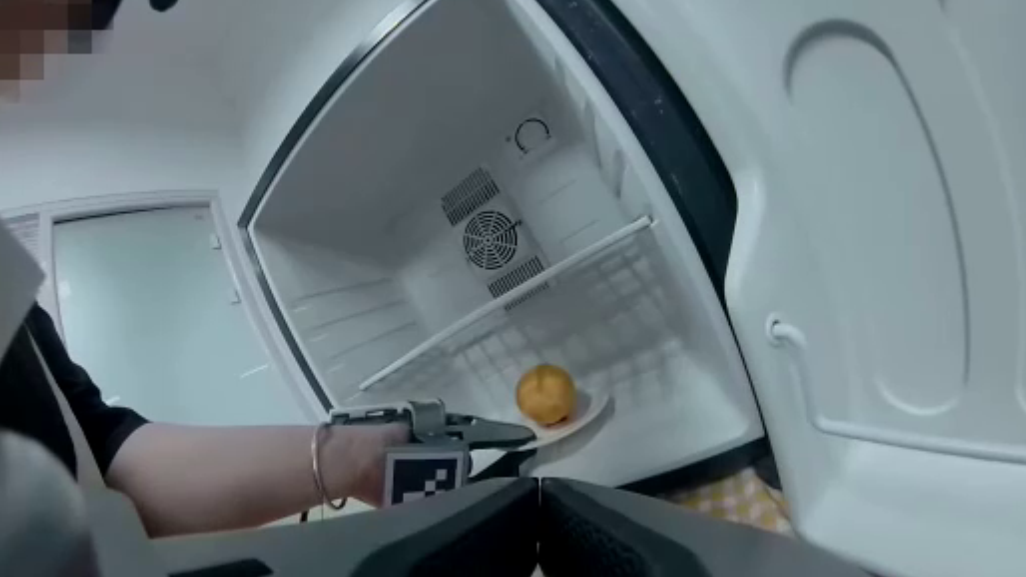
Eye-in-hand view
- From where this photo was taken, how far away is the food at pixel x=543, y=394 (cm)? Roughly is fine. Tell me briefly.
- 35 centimetres, roughly.
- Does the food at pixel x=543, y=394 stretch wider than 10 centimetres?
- No
